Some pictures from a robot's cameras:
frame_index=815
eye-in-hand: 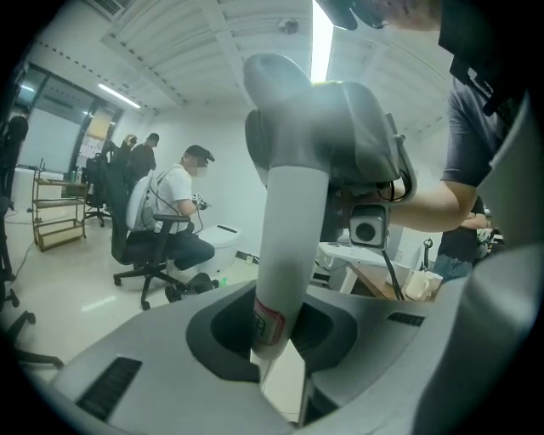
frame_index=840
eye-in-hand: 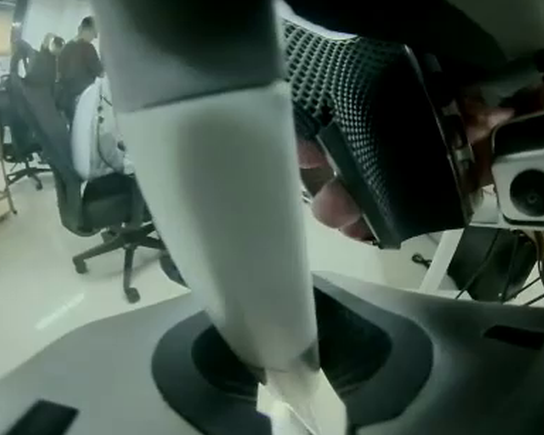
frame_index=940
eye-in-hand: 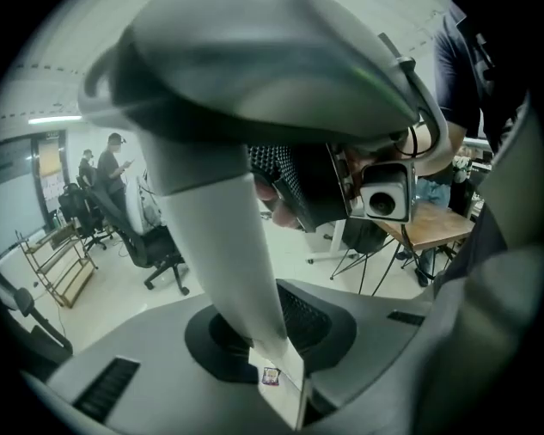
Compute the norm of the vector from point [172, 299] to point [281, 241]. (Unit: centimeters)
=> 131 cm.
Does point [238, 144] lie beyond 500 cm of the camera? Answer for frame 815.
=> No.
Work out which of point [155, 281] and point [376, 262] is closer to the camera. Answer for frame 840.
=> Point [155, 281].
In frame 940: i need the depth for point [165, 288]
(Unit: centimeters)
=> 88 cm.
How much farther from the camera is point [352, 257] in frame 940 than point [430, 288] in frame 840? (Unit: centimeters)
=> 34 cm.
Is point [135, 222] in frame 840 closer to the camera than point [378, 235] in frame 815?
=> No.
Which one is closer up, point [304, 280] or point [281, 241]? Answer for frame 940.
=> Point [304, 280].
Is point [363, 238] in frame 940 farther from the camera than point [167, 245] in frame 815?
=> Yes.
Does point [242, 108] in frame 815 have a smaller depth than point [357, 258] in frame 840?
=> No.
